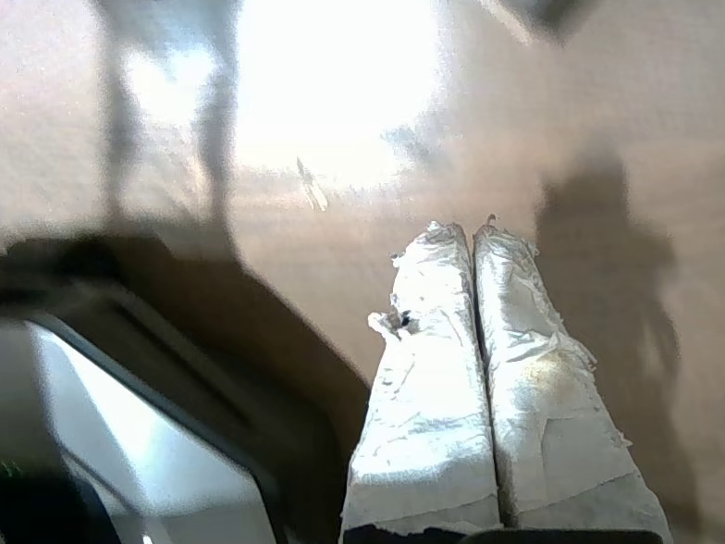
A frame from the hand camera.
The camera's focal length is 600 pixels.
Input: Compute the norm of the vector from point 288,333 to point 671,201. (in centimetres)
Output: 38.4 centimetres
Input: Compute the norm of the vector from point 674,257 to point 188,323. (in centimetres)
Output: 47.5 centimetres
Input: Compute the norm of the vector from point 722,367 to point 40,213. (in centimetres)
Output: 68.2 centimetres
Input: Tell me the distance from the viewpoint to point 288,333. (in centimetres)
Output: 60.3 centimetres
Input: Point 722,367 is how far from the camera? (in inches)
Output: 21.7 inches
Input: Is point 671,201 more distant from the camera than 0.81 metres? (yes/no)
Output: no
